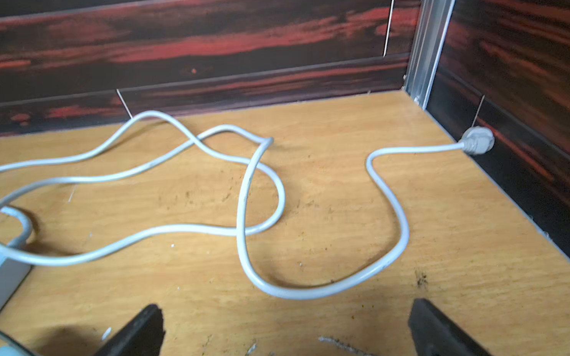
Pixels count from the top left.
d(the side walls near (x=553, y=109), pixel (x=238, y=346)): 13.6 inches.
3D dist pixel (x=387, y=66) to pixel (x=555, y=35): 8.4 inches.
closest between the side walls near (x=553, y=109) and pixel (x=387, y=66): The side walls near (x=553, y=109).
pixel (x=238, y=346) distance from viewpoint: 7.0 inches.
